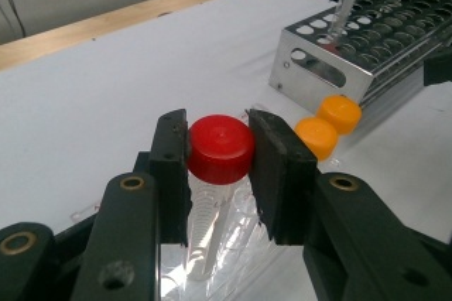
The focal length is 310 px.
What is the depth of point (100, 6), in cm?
205.2
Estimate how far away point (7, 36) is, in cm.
160.2
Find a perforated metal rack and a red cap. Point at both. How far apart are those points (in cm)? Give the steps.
Perforated metal rack: pixel (407, 19), depth ≈ 34.0 cm
Red cap: pixel (222, 143), depth ≈ 9.7 cm
Gap across the image ≈ 26.9 cm
Depth gap = 34.0 - 9.7 = 24.3 cm
Straight-line distance = sqrt(gap across the image^2 + depth gap^2) = sqrt(26.9^2 + 24.3^2) = 36.3 cm
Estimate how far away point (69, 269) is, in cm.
6.3
